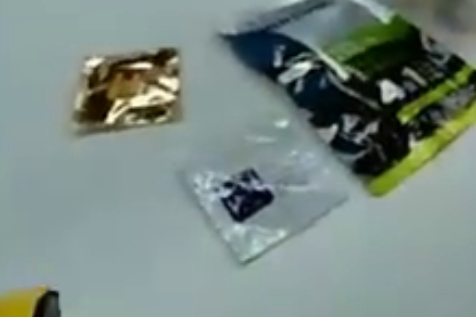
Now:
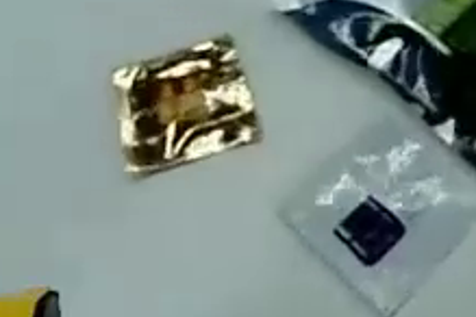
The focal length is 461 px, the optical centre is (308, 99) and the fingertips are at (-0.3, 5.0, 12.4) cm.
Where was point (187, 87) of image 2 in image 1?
[134, 77]
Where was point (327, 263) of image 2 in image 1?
[205, 215]
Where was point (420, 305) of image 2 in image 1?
[276, 259]
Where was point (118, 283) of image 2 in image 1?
[41, 209]
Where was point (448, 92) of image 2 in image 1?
[338, 106]
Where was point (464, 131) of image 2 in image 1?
[344, 136]
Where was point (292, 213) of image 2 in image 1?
[188, 175]
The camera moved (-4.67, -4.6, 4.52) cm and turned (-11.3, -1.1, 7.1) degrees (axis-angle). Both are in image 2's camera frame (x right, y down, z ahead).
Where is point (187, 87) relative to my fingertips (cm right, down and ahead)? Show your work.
In image 1: (134, 77)
Lens distortion: small
Corrected for the turn = (134, 77) rotated by (11.3, 1.1, -7.1) degrees = (133, 6)
Disparity in y = 6 − 87 = -81 px
Pixels from centre = 6 − 99 = -93 px
Depth = (focal length × move down − pixels from centre × move ahead) ÷ disparity = (461 × (-4.6) − (-93) × 4.52) ÷ (-81) = (-2120.6 − (-420.36)) ÷ (-81) = -1700.24 ÷ (-81) = 21.0 cm
Right of the camera = (x − centre x) × depth ÷ focal length = (187 − 308) × 21.0 ÷ 461 = -5.5 cm
Down from the camera = (y − centre y) × depth ÷ focal length = (87 − 99) × 21.0 ÷ 461 = -0.5 cm
Offset = (right, down, depth) − fingertips = (-5.5, -0.5, 21.0) − (-0.3, 5.0, 12.4) = (-5.2, -5.5, 8.6) cm
Between the fingers? no
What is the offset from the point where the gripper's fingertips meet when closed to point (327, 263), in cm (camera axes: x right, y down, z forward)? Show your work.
In image 1: (205, 215)
Lens distortion: small
Corrected for the turn = (205, 215) rotated by (11.3, 1.1, -7.1) degrees = (226, 132)
Disparity in y = 132 − 263 = -131 px
Pixels from centre = 132 − 99 = 33 px
Depth = (focal length × move down − pixels from centre × move ahead) ÷ disparity = (461 × (-4.6) − 33 × 4.52) ÷ (-131) = (-2120.6 − 149.16) ÷ (-131) = -2269.76 ÷ (-131) = 17.3 cm
Right of the camera ≈ 0.7 cm
Down from the camera ≈ 6.5 cm
Offset = (right, down, depth) − fingertips = (0.7, 6.5, 17.3) − (-0.3, 5.0, 12.4) = (1.0, 1.5, 4.9) cm
Between the fingers? no
